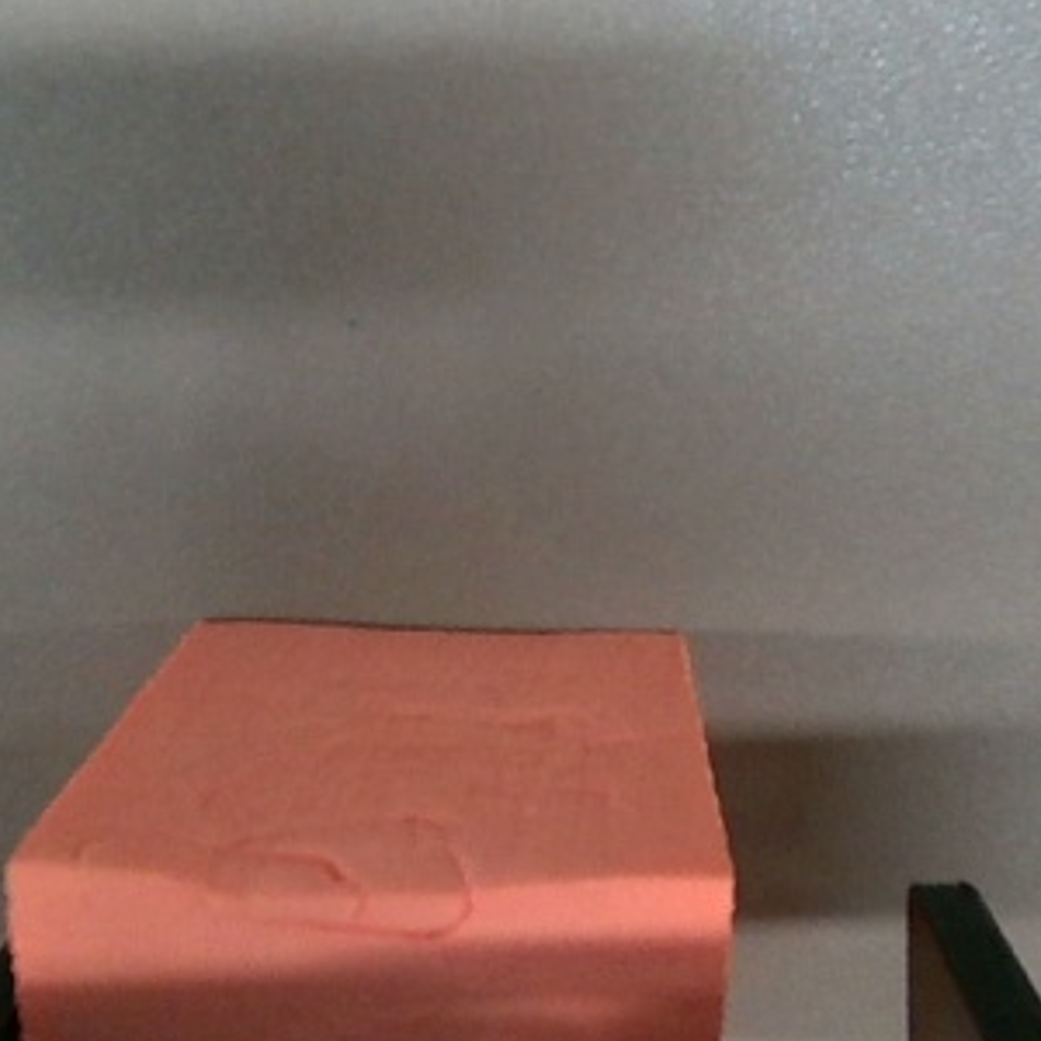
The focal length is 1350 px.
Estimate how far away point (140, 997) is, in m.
0.116
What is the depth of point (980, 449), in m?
0.160
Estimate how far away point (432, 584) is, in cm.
16.4
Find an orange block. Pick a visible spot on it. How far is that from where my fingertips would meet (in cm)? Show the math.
Where the fingertips would meet: pixel (517, 917), depth ≈ 16.4 cm
Orange block: pixel (369, 910), depth ≈ 11.4 cm
Forward = object depth - fingertip depth = 11.4 - 16.4 = -5.0 cm
Right of the fingertips ≈ -0.9 cm
Down from the fingertips ≈ -1.9 cm
Total distance = √(forward² + right² + down²) = √((-5.0)² + (-0.9)² + (-1.9)²) = 5.4 cm
